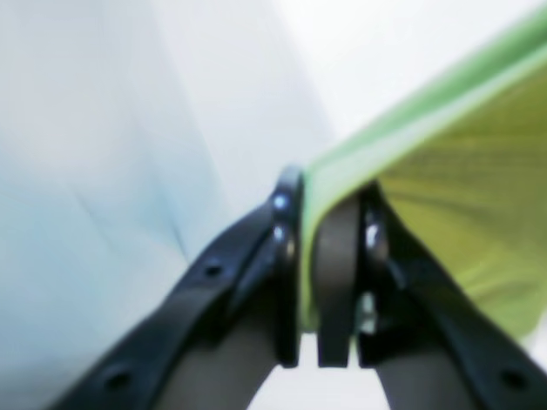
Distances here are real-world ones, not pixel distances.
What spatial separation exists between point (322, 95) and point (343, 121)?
28mm

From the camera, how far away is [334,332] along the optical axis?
0.319 ft

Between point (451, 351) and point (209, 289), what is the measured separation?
0.040m

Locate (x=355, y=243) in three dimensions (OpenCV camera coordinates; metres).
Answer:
(0.017, 0.008, 0.094)

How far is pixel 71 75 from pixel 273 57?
6.32 inches

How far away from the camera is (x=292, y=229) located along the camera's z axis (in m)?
0.097

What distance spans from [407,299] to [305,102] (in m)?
0.316

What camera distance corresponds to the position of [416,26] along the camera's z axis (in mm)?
326

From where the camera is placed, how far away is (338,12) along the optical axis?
0.360m

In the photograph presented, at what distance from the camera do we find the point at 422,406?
0.075 meters

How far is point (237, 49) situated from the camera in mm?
404

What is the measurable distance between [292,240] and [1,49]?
1.251 ft

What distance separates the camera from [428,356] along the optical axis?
7.1cm

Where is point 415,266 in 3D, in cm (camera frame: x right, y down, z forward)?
(2.6, 1.1, 8.4)

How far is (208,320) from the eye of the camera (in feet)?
0.248

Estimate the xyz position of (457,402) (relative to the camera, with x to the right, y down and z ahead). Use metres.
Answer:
(0.025, 0.027, 0.060)

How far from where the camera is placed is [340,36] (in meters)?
0.360
